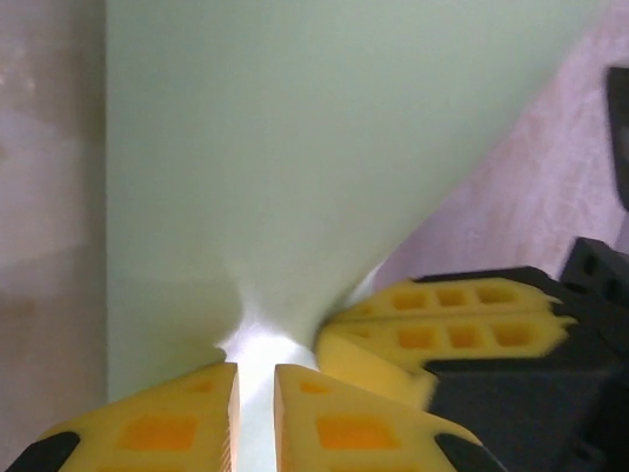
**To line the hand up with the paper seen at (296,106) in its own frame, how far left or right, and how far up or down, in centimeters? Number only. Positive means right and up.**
0.9, 4.9

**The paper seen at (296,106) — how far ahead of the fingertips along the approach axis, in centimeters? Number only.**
3.4

